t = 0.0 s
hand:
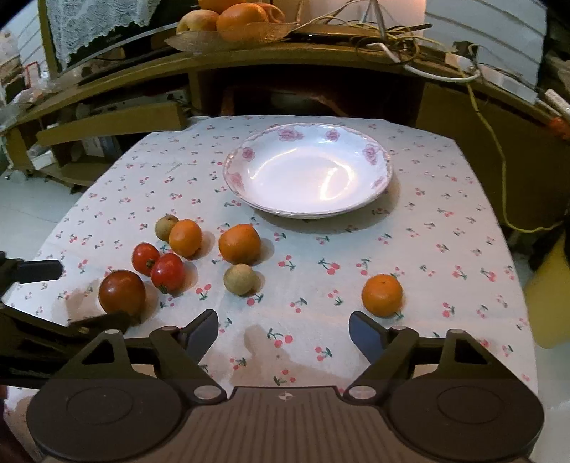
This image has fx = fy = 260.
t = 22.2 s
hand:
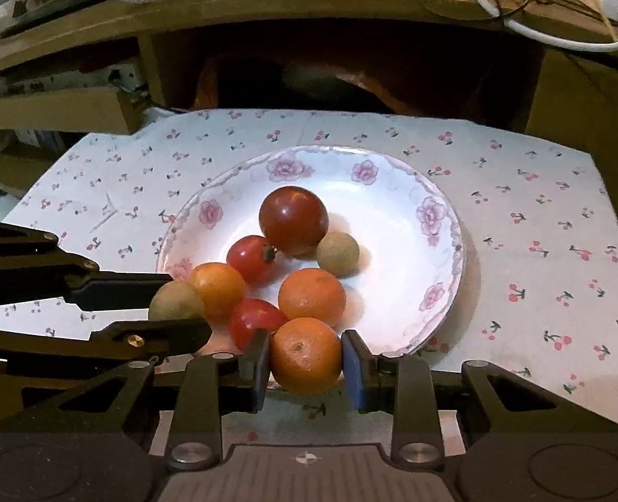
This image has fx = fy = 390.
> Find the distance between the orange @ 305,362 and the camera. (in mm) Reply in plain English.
Roughly 129 millimetres from the viewpoint.
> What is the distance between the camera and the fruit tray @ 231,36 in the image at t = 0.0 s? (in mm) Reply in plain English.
The camera is 303 millimetres from the fruit tray @ 231,36 in the image at t = 0.0 s.
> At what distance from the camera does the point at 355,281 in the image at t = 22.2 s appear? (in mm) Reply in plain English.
233 millimetres, roughly.
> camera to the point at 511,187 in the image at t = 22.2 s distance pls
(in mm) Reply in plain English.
The camera is 277 millimetres from the point at 511,187 in the image at t = 22.2 s.
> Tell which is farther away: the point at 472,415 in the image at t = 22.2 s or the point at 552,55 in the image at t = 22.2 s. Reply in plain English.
the point at 552,55 in the image at t = 22.2 s
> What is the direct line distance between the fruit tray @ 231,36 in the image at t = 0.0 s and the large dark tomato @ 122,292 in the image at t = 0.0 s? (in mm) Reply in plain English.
Best guess: 391 millimetres.
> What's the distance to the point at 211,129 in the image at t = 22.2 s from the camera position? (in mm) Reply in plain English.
The depth is 377 millimetres.
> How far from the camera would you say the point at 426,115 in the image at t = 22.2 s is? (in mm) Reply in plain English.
Approximately 381 millimetres.
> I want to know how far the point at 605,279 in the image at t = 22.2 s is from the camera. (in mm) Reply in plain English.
Its depth is about 211 millimetres.
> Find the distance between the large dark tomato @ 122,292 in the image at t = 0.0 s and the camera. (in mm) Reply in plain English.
Close to 176 millimetres.
